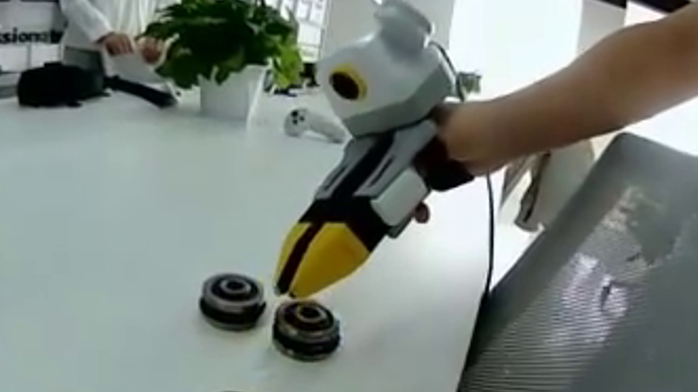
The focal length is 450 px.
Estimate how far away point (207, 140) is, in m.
0.751
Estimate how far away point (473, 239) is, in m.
0.500
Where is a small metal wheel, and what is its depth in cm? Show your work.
Position in the image: (233, 302)
Opposite edges: (199, 302), (264, 302)
Span in the image = 264 - 199 = 65 px
Actual span ≈ 4.2 cm
Distance from the camera = focal length * actual span / span in the image = 450 * 4.2 / 65 = 29.1 cm
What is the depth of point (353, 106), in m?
0.285
